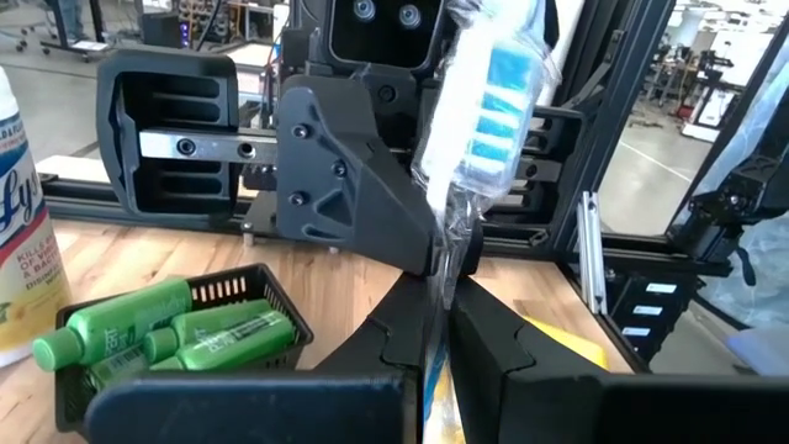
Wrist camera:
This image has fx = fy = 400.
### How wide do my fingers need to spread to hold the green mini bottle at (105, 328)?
roughly 1.4 in

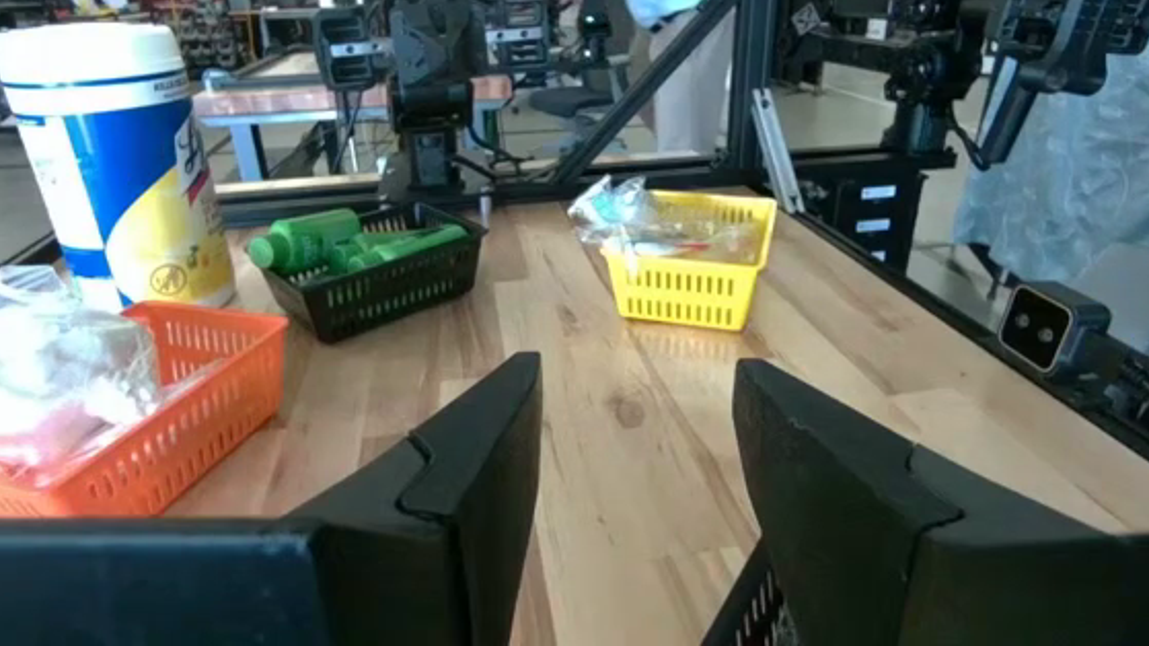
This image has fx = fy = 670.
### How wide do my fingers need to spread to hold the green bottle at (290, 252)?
roughly 1.5 in

